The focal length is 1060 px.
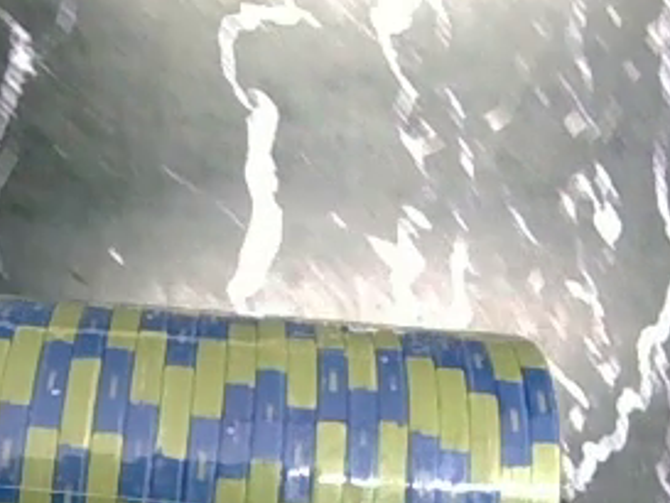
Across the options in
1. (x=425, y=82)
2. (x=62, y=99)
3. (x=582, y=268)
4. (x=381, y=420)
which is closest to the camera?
(x=381, y=420)

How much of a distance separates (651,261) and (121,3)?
15.4cm

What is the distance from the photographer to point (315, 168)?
0.871 feet

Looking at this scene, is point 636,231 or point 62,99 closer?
point 62,99

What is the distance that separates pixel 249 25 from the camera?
25.4 centimetres

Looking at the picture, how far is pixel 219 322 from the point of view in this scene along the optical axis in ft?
0.387

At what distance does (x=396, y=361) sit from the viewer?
116 mm

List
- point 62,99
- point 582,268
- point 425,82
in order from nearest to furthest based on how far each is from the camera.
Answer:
point 62,99 → point 425,82 → point 582,268

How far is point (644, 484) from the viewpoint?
0.310 metres

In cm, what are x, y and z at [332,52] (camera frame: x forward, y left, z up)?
(26.0, 0.1, 4.7)

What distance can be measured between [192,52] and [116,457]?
163mm

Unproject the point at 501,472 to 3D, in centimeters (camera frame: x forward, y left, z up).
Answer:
(11.0, -1.7, -2.3)

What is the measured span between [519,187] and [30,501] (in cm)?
19.8

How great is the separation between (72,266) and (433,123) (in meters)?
0.096

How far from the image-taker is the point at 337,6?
25.8 cm

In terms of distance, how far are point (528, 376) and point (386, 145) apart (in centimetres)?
15.6

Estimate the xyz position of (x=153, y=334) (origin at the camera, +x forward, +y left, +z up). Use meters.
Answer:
(0.113, 0.020, -0.009)

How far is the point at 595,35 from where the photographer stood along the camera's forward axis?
276mm

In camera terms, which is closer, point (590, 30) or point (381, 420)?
point (381, 420)

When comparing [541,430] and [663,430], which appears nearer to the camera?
[541,430]

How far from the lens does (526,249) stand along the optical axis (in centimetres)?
28.4

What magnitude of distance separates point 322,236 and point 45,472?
0.171 metres

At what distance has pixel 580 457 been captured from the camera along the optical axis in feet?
0.992
